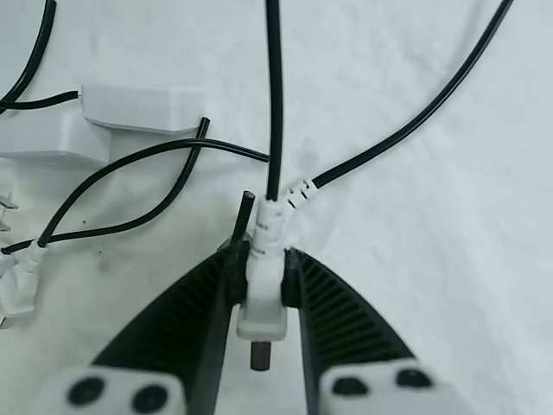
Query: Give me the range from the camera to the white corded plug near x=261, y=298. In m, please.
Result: 0.129 meters
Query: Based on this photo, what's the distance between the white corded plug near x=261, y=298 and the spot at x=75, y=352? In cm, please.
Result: 12.7 centimeters
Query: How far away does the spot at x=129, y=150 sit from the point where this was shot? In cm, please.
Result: 20.4 centimeters
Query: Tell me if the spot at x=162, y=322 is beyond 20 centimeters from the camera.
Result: No
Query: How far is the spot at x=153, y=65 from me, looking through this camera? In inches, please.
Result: 8.1 inches
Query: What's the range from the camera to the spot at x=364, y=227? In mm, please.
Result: 175 millimeters
